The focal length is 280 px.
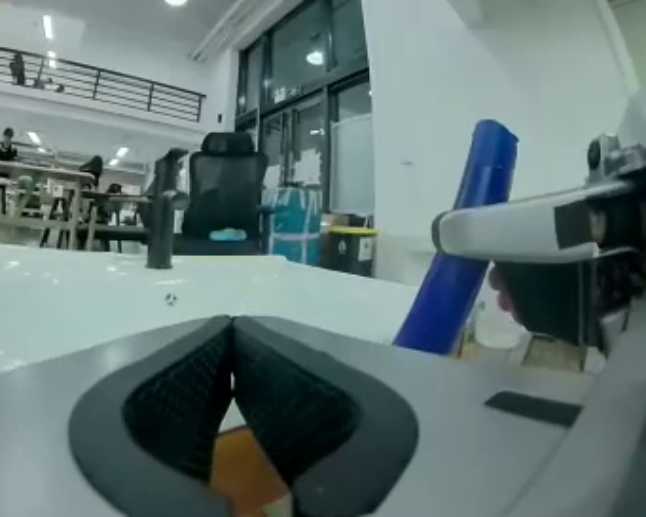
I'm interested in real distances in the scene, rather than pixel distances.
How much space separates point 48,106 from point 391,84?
571.6 centimetres

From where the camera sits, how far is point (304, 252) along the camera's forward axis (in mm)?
2612

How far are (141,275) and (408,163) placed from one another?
9.209 ft

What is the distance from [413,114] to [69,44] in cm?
642.4

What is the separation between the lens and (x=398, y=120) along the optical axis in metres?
2.76

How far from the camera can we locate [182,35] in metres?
4.66

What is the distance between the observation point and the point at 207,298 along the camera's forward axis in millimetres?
347

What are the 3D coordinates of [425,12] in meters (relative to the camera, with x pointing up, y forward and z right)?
(2.357, 2.327, 1.249)

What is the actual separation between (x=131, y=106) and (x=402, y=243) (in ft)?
17.80

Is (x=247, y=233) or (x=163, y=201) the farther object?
(x=247, y=233)

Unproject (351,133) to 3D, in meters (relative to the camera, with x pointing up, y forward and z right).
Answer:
(1.580, 3.576, 0.432)

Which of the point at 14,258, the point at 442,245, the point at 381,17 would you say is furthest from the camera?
the point at 381,17

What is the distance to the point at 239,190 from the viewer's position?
160.8 cm

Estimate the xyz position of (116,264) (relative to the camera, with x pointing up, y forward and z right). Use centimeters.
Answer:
(-2.5, 36.9, -30.7)

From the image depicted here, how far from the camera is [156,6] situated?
3.76m

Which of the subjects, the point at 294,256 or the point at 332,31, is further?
the point at 332,31

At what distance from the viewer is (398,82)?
2.68 metres

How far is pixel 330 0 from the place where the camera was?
137.03 inches

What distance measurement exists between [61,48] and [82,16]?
838mm

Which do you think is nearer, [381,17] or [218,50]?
[381,17]

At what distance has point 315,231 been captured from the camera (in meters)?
2.68

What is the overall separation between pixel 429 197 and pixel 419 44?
5.067 feet

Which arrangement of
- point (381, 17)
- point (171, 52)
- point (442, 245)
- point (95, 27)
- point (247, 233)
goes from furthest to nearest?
point (171, 52)
point (95, 27)
point (381, 17)
point (247, 233)
point (442, 245)
